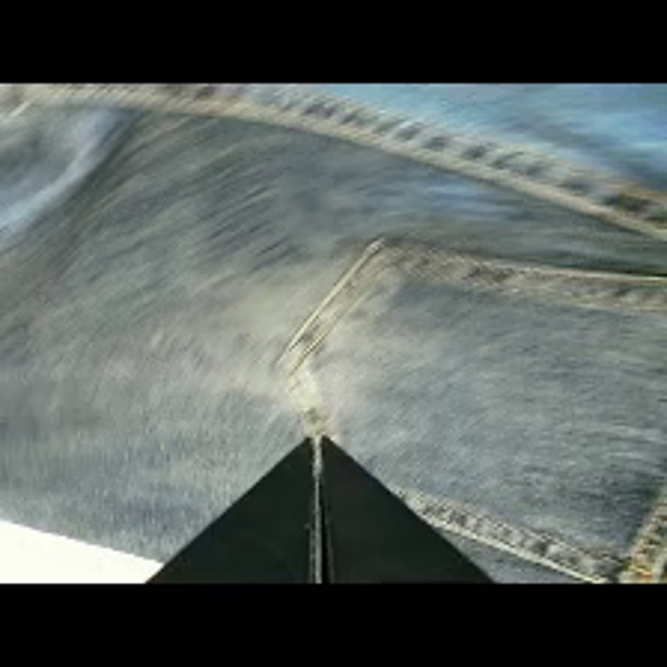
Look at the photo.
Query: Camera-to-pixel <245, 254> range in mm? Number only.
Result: 271
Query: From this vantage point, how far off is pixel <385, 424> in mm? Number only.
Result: 274
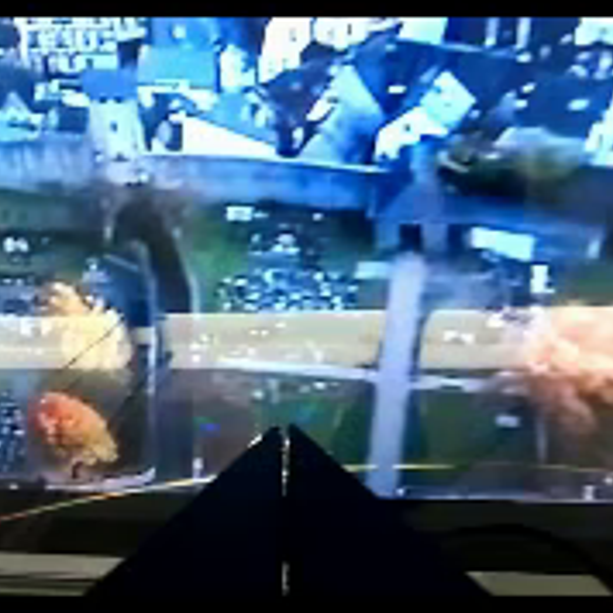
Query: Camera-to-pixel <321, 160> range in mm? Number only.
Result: 238
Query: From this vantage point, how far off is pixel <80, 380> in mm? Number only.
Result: 274
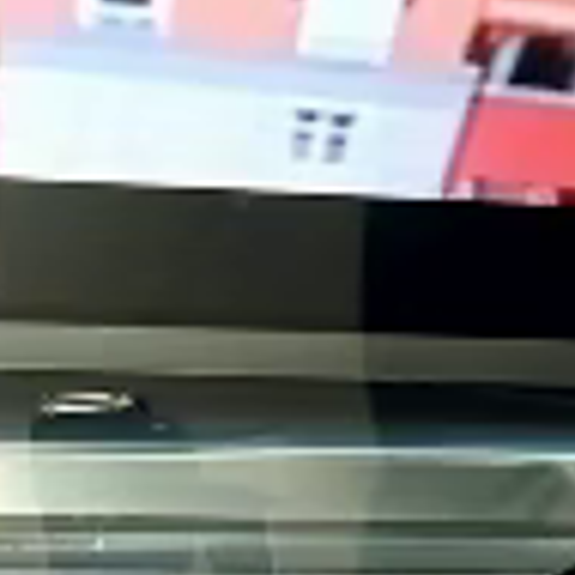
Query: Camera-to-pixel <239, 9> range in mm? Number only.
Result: 230
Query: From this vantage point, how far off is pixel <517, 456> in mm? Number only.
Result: 387
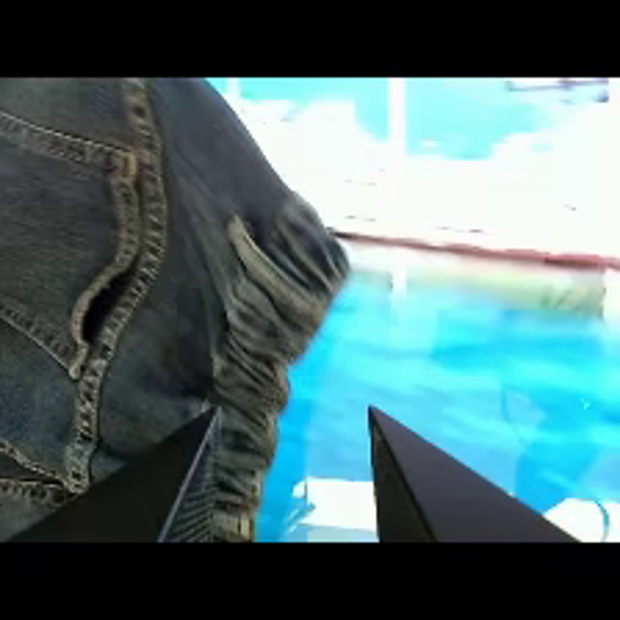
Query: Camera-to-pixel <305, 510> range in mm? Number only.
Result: 296
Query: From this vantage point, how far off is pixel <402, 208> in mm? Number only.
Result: 263
